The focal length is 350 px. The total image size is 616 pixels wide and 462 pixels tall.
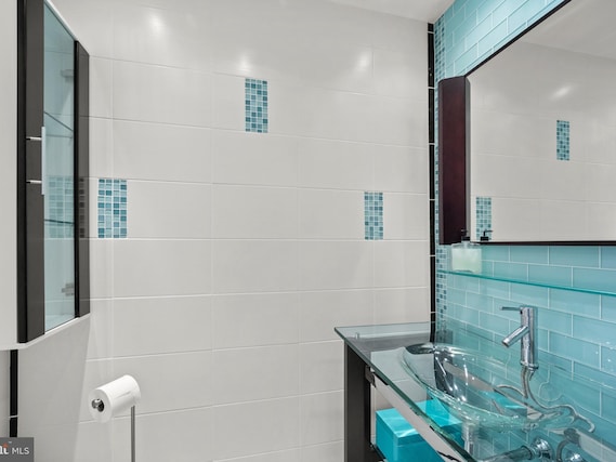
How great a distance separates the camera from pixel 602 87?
1.08 metres

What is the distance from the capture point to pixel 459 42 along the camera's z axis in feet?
5.56

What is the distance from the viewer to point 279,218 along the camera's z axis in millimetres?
1640

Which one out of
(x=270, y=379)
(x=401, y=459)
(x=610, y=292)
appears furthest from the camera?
(x=270, y=379)

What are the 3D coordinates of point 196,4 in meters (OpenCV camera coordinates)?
(-0.49, -0.98, 1.53)

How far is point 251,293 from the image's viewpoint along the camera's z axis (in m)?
1.60

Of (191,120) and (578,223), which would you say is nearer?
(578,223)

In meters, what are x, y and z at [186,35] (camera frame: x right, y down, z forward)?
(-0.53, -0.85, 1.52)

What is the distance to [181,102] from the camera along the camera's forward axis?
1.52m

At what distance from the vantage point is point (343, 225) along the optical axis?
1727 mm

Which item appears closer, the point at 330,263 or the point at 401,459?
the point at 401,459

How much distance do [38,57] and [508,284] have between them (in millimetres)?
1807

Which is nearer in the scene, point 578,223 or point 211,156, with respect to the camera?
point 578,223

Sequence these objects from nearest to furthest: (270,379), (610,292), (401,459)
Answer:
(610,292)
(401,459)
(270,379)

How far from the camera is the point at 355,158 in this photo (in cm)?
175

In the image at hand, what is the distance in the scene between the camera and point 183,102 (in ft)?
4.99

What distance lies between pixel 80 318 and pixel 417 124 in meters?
1.75

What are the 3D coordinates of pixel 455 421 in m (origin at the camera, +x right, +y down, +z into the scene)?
(0.32, 0.42, 0.78)

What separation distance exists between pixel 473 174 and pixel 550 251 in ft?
1.56

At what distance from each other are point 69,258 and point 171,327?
1.56ft

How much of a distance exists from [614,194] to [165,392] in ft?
5.69

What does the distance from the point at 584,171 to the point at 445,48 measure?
103 cm

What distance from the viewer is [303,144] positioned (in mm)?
1675
